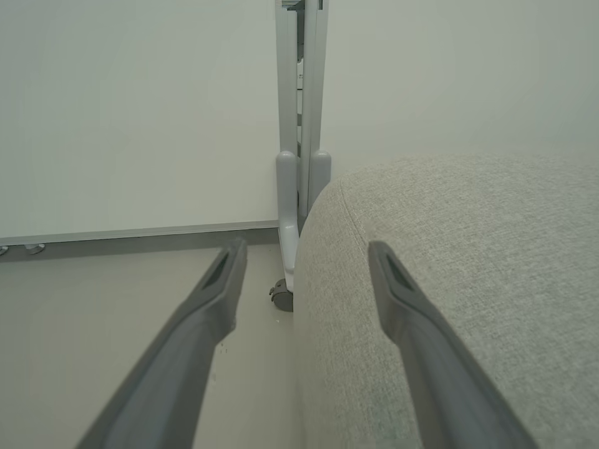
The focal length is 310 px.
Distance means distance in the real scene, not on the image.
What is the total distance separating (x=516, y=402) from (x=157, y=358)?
13.0 cm

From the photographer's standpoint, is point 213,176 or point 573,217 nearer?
point 573,217

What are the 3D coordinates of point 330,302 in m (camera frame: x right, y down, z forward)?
(0.022, 0.055, 0.218)

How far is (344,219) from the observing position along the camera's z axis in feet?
0.823

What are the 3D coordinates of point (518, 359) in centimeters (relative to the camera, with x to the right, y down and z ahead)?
(9.1, 5.6, 12.6)

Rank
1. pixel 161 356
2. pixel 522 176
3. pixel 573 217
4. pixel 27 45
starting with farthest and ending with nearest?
pixel 27 45, pixel 522 176, pixel 573 217, pixel 161 356

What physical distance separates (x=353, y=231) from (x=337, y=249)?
19mm

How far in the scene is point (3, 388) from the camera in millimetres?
433

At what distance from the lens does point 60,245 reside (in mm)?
706

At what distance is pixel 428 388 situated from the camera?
0.064 metres

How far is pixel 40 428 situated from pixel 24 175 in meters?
0.426

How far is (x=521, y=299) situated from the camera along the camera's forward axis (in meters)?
0.145

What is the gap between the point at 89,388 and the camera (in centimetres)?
43.9

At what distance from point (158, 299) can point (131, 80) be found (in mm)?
389

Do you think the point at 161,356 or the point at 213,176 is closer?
the point at 161,356

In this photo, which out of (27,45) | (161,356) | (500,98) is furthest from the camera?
(500,98)

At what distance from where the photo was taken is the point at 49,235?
61.5 centimetres

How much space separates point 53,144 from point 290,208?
44.2 cm

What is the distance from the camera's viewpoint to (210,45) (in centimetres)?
47.2

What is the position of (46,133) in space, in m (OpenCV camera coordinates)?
(-0.436, -0.157, 0.506)

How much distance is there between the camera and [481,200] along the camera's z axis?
0.691 ft

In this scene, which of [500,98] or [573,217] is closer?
[573,217]

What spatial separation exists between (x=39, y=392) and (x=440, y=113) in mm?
811
